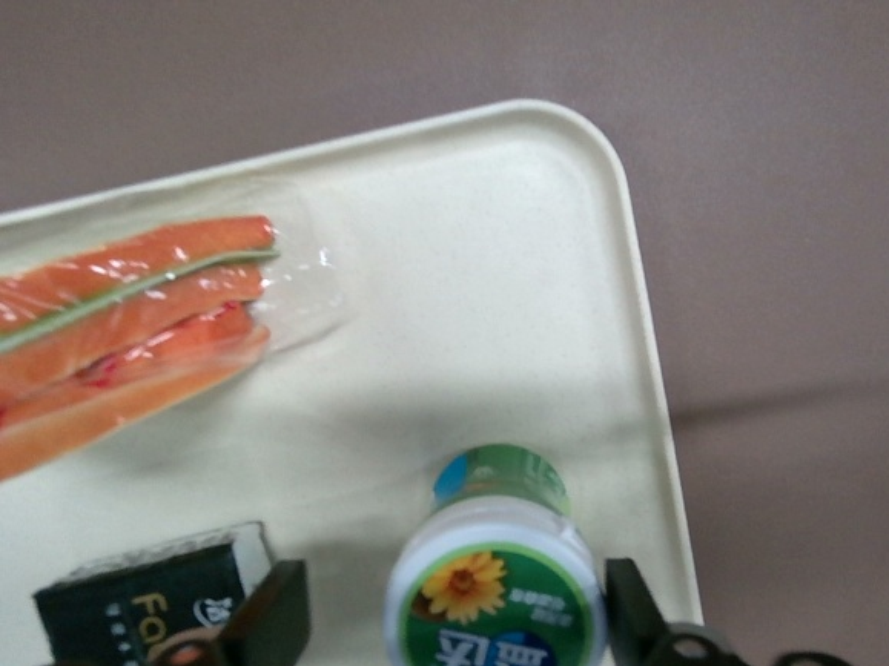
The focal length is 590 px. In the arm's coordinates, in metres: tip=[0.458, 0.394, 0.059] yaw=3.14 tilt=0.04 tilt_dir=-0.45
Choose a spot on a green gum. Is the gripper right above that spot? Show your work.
Green gum: at (495, 623)
Spot straight below the gripper: (460, 572)
Gap right in the picture: about 0.010 m
Gap up in the picture: about -0.004 m
Picture right, in the arm's axes = (cos(yaw), sin(yaw)) = (cos(3.14), sin(3.14)) = (-1.000, 0.002)
Picture up, in the arm's axes = (-sin(yaw), cos(yaw)) = (-0.002, -1.000)
Move = gap right * picture right + gap up * picture up = 0.010 * (-1.000, 0.002) + (-0.004) * (-0.002, -1.000) = (-0.010, 0.004) m
Goal = tip + move = (0.458, 0.394) + (-0.010, 0.004) = (0.448, 0.398) m
Length of the move = sqrt((-0.010)^2 + 0.004^2) = 0.011 m
Lined up (within 0.02 m)? 0.011 < 0.02, so yes
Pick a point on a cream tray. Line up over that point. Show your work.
Cream tray: at (507, 276)
Spot straight below the gripper: (460, 572)
Gap right in the picture: about 0.013 m
Gap up in the picture: about 0.079 m
Picture right, in the arm's axes = (cos(yaw), sin(yaw)) = (cos(3.14), sin(3.14)) = (-1.000, 0.002)
Picture up, in the arm's axes = (-sin(yaw), cos(yaw)) = (-0.002, -1.000)
Move = gap right * picture right + gap up * picture up = 0.013 * (-1.000, 0.002) + 0.079 * (-0.002, -1.000) = (-0.013, -0.079) m
Goal = tip + move = (0.458, 0.394) + (-0.013, -0.079) = (0.445, 0.315) m
Length of the move = sqrt((-0.013)^2 + (-0.079)^2) = 0.080 m
Already lined up (within 0.02 m)? 0.080 >= 0.02, so no
